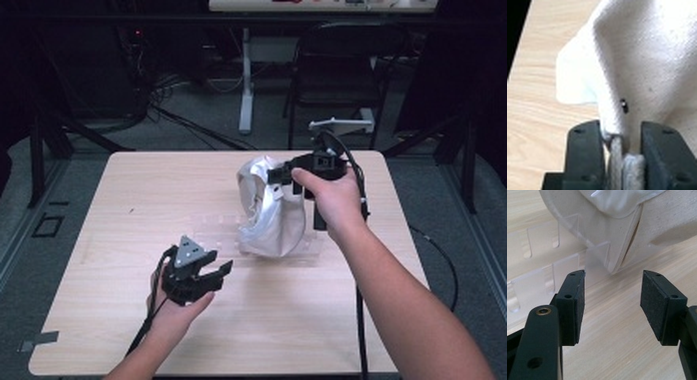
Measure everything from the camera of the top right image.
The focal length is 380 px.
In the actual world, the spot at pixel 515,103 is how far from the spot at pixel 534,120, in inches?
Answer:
2.4 inches
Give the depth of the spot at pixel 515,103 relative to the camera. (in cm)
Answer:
57.3 centimeters
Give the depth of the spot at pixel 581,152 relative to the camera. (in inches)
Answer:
3.6 inches
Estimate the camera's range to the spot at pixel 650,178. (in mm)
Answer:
90 millimeters
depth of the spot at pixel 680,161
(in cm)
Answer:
8.5 centimeters
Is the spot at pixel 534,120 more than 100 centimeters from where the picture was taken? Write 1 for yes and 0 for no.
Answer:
0
